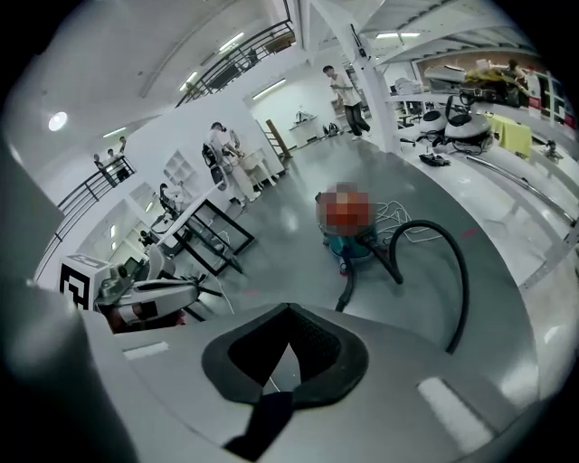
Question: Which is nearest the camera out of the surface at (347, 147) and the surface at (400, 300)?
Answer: surface at (400, 300)

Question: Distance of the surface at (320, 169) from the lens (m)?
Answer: 2.10

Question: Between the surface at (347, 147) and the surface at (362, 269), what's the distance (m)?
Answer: 2.44

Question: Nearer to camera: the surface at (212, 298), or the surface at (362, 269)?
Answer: surface at (362, 269)

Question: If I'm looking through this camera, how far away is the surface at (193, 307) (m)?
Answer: 1.35

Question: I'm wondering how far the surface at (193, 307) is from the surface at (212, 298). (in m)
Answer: 0.39

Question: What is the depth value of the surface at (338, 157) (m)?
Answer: 2.10

